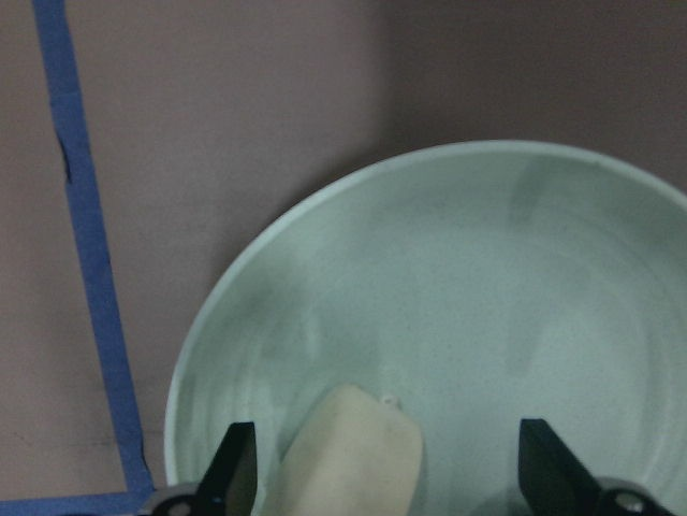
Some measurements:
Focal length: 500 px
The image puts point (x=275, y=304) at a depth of 0.163 metres.
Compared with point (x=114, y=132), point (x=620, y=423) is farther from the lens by 0.025 metres.
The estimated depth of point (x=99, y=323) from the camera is 0.172 metres.
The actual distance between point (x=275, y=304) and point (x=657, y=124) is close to 0.136 metres.
